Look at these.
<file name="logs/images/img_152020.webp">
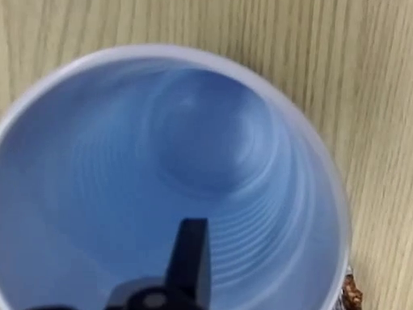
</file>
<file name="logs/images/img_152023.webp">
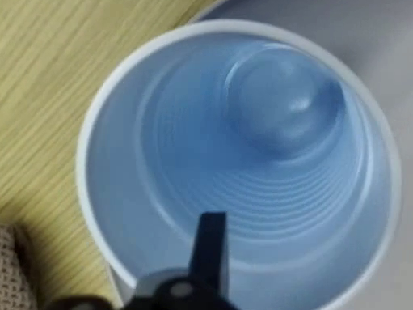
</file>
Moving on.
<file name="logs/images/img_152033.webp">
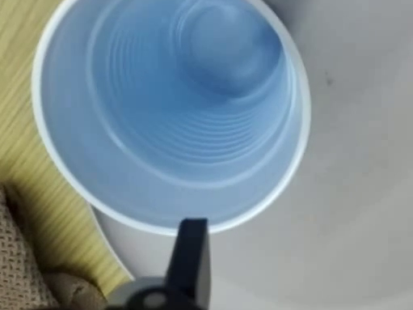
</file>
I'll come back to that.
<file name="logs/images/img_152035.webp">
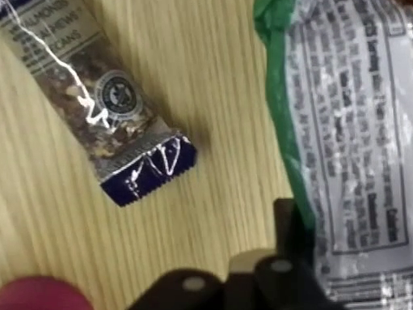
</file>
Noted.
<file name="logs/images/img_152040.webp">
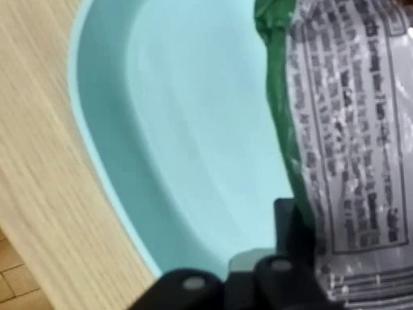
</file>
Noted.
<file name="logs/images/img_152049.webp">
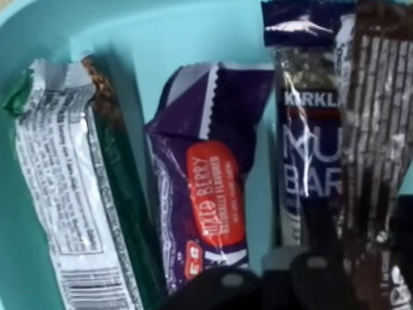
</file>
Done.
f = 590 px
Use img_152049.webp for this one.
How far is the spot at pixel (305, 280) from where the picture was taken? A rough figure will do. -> 112 mm
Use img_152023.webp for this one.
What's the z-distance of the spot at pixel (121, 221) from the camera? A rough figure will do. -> 186 mm
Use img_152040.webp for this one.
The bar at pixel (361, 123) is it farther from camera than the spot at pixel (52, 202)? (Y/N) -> N
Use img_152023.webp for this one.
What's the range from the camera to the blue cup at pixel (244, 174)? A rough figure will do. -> 263 mm
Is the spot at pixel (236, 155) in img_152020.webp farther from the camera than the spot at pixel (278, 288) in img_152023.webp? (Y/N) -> Y
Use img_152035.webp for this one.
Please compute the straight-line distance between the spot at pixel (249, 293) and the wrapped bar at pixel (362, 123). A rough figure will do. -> 46 mm
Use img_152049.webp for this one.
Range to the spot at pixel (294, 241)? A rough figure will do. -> 206 mm
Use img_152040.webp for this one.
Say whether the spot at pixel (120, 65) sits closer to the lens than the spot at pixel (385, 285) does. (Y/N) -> N
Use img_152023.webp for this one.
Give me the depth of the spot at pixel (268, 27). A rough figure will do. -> 151 mm
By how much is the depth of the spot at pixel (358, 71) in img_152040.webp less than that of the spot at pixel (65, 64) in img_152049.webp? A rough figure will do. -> 99 mm
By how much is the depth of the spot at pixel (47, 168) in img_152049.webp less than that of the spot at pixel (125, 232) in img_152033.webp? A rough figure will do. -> 132 mm
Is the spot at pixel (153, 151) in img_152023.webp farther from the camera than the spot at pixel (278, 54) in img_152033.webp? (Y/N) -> N
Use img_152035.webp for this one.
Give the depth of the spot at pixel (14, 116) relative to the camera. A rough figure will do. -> 267 mm
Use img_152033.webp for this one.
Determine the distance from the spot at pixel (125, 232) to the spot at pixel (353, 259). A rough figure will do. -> 133 mm
